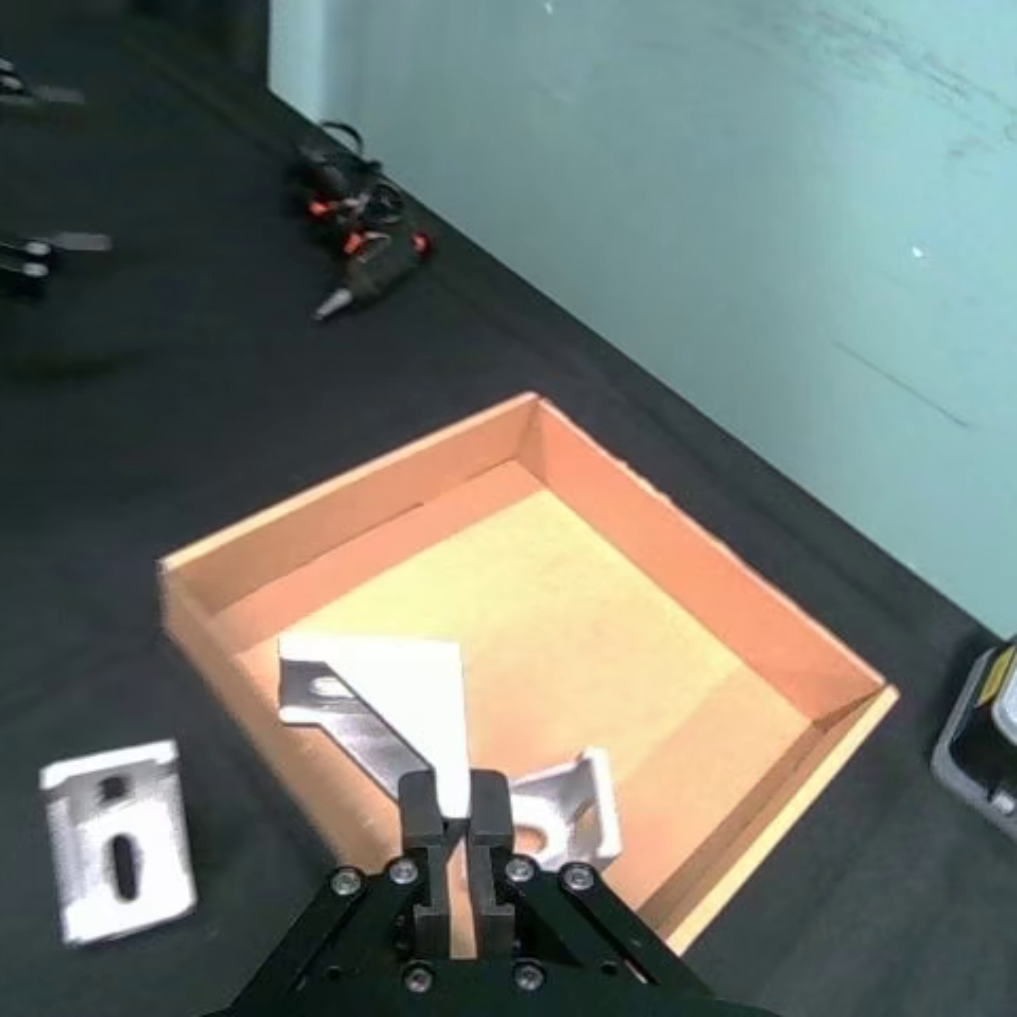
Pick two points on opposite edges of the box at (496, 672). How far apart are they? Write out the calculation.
Actual span ≈ 20.1 cm
Endpoints: (289, 501), (745, 878)
Span in pixels = √((745 - 289)² + (878 - 501)²) = 592 px
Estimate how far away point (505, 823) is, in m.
0.144
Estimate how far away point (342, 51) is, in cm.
100.9
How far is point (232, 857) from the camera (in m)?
0.269
